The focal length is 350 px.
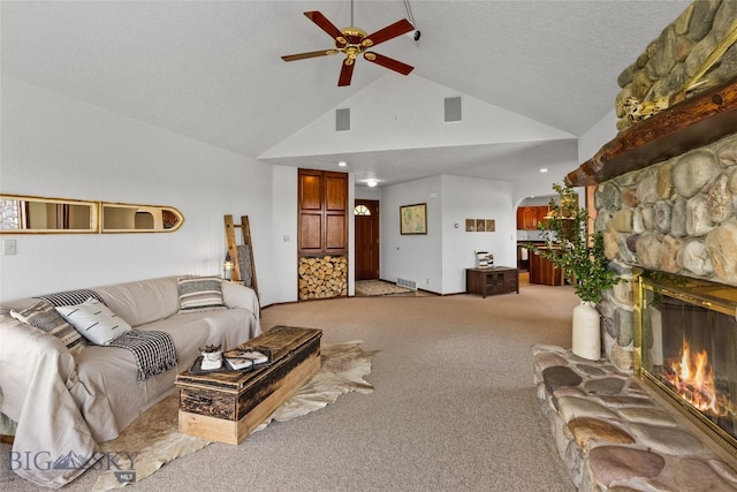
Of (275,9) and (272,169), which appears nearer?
(275,9)

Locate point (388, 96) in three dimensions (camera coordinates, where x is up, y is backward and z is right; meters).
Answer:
(2.12, -4.94, 0.29)

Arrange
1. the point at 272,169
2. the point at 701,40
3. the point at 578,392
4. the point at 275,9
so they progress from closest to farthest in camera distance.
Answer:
the point at 701,40 → the point at 578,392 → the point at 275,9 → the point at 272,169

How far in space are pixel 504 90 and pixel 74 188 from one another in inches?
176

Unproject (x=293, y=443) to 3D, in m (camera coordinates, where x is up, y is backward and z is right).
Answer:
(-1.17, -2.08, -0.45)

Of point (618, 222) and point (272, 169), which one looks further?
point (272, 169)

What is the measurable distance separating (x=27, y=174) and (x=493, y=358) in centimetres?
429

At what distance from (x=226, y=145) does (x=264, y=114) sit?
75cm

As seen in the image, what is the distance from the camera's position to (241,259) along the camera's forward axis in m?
4.98

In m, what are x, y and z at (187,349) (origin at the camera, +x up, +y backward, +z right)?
(-0.87, -2.92, -1.52)

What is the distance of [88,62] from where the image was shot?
9.16 ft

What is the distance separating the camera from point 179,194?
4.16m

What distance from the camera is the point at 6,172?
8.52ft

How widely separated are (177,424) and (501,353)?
2910 mm

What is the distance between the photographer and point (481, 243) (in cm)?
732

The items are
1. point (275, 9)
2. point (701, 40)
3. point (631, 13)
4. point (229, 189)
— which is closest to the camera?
point (701, 40)

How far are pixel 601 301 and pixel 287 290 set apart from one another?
4.88m

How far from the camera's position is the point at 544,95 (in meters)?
3.78

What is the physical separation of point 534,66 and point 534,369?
279cm

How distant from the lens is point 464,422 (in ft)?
7.50

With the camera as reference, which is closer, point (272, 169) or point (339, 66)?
point (339, 66)

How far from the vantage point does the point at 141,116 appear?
142 inches

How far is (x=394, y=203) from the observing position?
834cm
